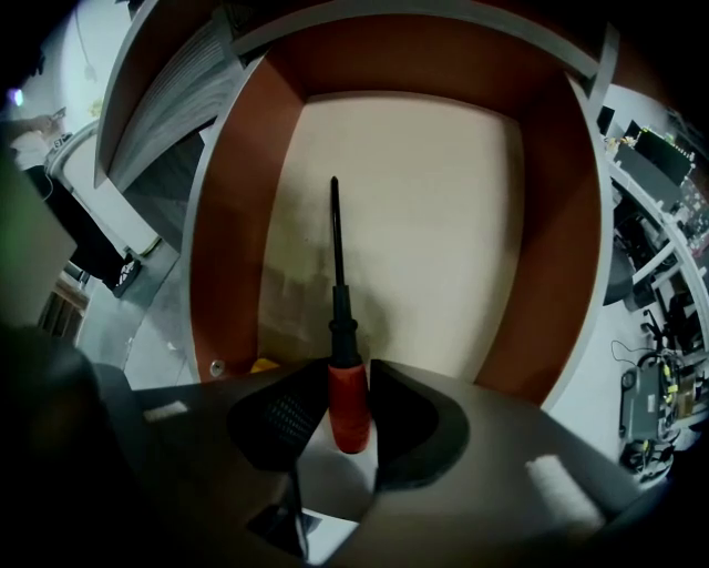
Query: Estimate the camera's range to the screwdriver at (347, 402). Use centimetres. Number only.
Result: 8.8
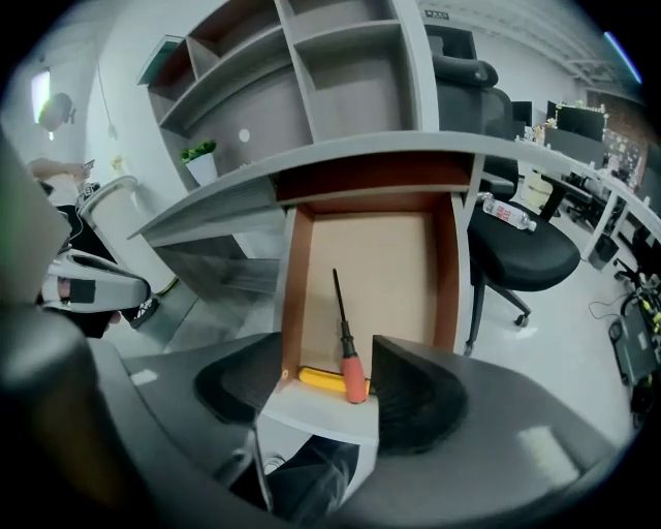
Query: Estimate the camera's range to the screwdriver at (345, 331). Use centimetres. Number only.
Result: 17.9
